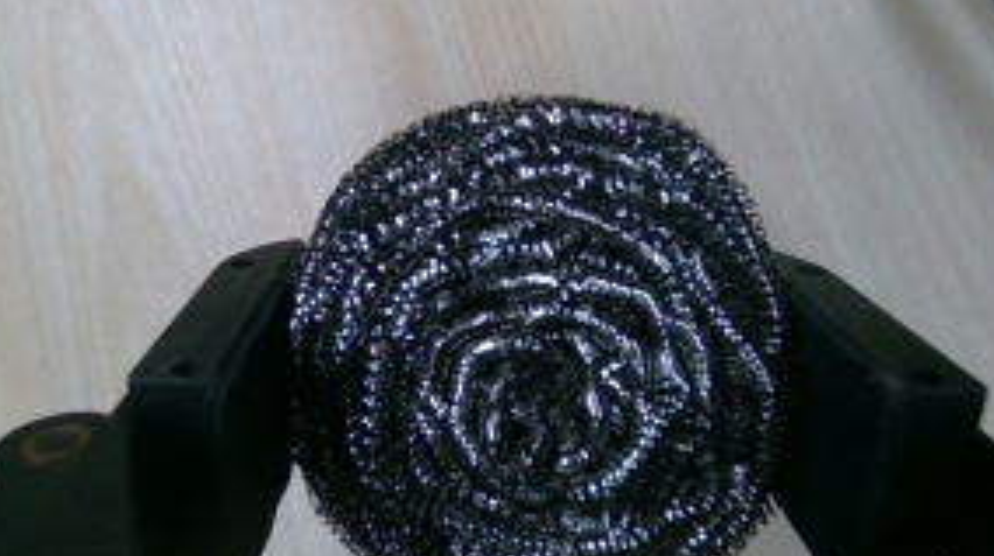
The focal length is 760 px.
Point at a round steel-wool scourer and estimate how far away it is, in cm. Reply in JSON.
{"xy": [537, 316], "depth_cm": 7.7}
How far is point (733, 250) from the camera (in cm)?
7.9
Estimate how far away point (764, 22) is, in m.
0.14
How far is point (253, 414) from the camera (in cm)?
7.6
